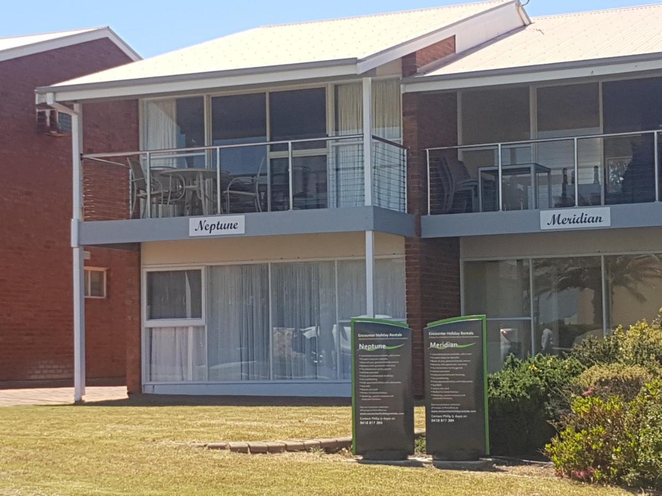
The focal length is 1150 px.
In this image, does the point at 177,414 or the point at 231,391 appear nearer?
the point at 177,414

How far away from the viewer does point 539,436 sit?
12.3m

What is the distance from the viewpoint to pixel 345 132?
19.1 meters

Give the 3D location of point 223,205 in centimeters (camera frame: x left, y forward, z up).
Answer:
(176, 1881, 70)

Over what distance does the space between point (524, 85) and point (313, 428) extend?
22.7 ft

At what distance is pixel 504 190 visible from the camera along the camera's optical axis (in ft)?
61.6

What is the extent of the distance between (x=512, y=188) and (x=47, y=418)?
8.33m

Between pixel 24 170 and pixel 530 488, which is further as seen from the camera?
pixel 24 170

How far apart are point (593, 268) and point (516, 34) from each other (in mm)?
5511

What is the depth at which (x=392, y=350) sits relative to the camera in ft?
37.0

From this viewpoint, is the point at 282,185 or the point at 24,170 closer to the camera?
the point at 282,185

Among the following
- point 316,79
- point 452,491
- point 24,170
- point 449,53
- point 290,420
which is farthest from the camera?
point 24,170

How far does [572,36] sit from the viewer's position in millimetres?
20172

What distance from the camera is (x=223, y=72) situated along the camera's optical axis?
55.8 ft

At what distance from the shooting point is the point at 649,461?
9.98 metres

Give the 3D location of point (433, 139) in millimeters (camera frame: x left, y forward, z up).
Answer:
(-1691, 19016, 1785)

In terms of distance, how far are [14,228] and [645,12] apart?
1314cm

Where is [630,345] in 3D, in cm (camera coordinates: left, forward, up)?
(-350, 1350, -115)

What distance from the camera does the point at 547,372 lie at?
41.7 ft

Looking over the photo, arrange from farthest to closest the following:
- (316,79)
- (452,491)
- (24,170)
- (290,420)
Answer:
(24,170) > (316,79) > (290,420) > (452,491)

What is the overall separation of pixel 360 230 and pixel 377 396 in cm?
602

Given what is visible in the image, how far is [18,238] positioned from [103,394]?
514 centimetres

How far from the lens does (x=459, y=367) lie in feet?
36.4
